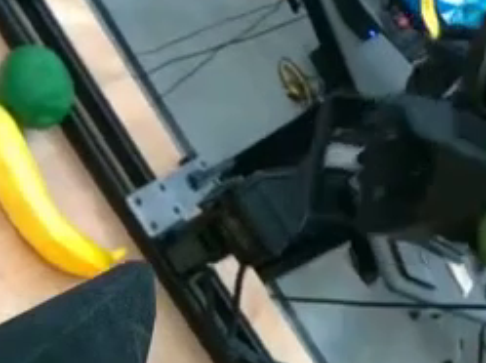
(1) The green fruit at [36, 84] less wide than 34mm? Return a boolean.
Solution: False
(2) what is distance of the banana at [36, 188] to the camera
In mm, please.
Solution: Its depth is about 536mm.
